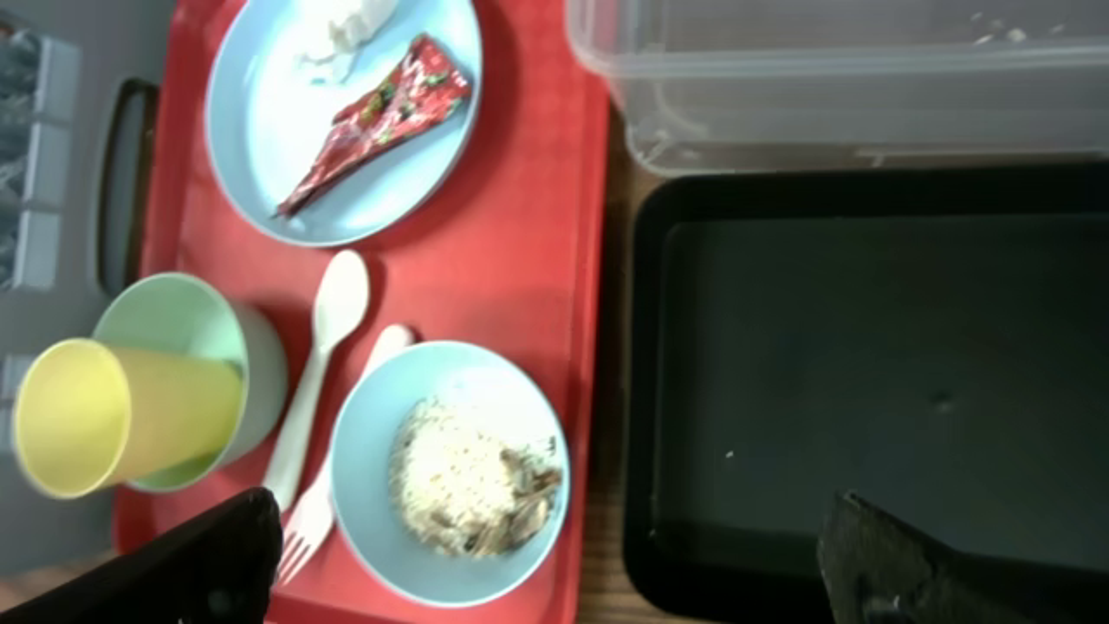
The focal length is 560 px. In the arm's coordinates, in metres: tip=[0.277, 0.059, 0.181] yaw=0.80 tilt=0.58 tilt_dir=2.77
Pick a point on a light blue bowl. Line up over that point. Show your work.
Light blue bowl: at (447, 370)
Where the gripper would land: (643, 422)
Error right in the picture: about -0.099 m
Error up in the picture: about 0.023 m
Picture right, in the arm's axes = (cos(yaw), sin(yaw)) = (cos(0.80), sin(0.80)) = (0.697, 0.717)
Picture up, in the arm's axes = (-sin(yaw), cos(yaw)) = (-0.717, 0.697)
Move = error right * picture right + error up * picture up = -0.099 * (0.697, 0.717) + 0.023 * (-0.717, 0.697) = (-0.085, -0.055) m
New position = tip + move = (0.277, 0.059) + (-0.085, -0.055) = (0.192, 0.004) m
Distance to move = sqrt((-0.085)^2 + (-0.055)^2) = 0.101 m
Lined up before the move (within 0.02 m)? 0.101 >= 0.02, so no
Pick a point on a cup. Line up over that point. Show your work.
Cup: at (87, 423)
Where the gripper would land: (643, 422)
Error right in the picture: about -0.277 m
Error up in the picture: about -0.006 m
Picture right, in the arm's axes = (cos(yaw), sin(yaw)) = (cos(0.80), sin(0.80)) = (0.697, 0.717)
Picture up, in the arm's axes = (-sin(yaw), cos(yaw)) = (-0.717, 0.697)
Move = error right * picture right + error up * picture up = -0.277 * (0.697, 0.717) + (-0.006) * (-0.717, 0.697) = (-0.189, -0.203) m
New position = tip + move = (0.277, 0.059) + (-0.189, -0.203) = (0.088, -0.144) m
Distance to move = sqrt((-0.189)^2 + (-0.203)^2) = 0.277 m
Lined up before the move (within 0.02 m)? 0.277 >= 0.02, so no
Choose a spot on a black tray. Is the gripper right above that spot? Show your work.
Black tray: at (872, 305)
Where the gripper would land: (643, 422)
Error right in the picture: about 0.102 m
Error up in the picture: about 0.054 m
Picture right, in the arm's axes = (cos(yaw), sin(yaw)) = (cos(0.80), sin(0.80)) = (0.697, 0.717)
Picture up, in the arm's axes = (-sin(yaw), cos(yaw)) = (-0.717, 0.697)
Move = error right * picture right + error up * picture up = 0.102 * (0.697, 0.717) + 0.054 * (-0.717, 0.697) = (0.032, 0.111) m
New position = tip + move = (0.277, 0.059) + (0.032, 0.111) = (0.309, 0.170) m
Distance to move = sqrt(0.032^2 + 0.111^2) = 0.116 m
Lined up (within 0.02 m)? 0.116 >= 0.02, so no
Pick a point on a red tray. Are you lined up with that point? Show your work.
Red tray: at (487, 262)
Where the gripper would land: (643, 422)
Error right in the picture: about -0.084 m
Error up in the picture: about 0.081 m
Picture right, in the arm's axes = (cos(yaw), sin(yaw)) = (cos(0.80), sin(0.80)) = (0.697, 0.717)
Picture up, in the arm's axes = (-sin(yaw), cos(yaw)) = (-0.717, 0.697)
Move = error right * picture right + error up * picture up = -0.084 * (0.697, 0.717) + 0.081 * (-0.717, 0.697) = (-0.117, -0.004) m
New position = tip + move = (0.277, 0.059) + (-0.117, -0.004) = (0.160, 0.055) m
Distance to move = sqrt((-0.117)^2 + (-0.004)^2) = 0.117 m
Lined up (within 0.02 m)? 0.117 >= 0.02, so no
